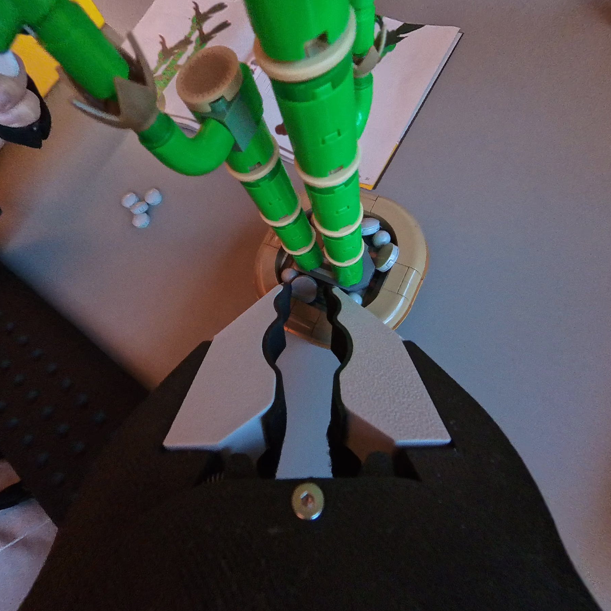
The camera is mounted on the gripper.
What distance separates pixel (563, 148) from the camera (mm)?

The range from the camera to pixel (563, 148) is 197 mm.

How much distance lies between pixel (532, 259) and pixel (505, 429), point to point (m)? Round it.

The estimated distance from pixel (505, 429) to pixel (532, 259) is 0.11 m.

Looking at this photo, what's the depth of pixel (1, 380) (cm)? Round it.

The range from the camera to pixel (1, 380) is 22 cm.

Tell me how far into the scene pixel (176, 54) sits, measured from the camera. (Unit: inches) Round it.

Measured from the camera, pixel (176, 54) is 13 in away.

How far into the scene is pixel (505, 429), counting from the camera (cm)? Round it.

Seen from the camera, pixel (505, 429) lies at a depth of 16 cm.

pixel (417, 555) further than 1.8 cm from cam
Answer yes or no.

yes

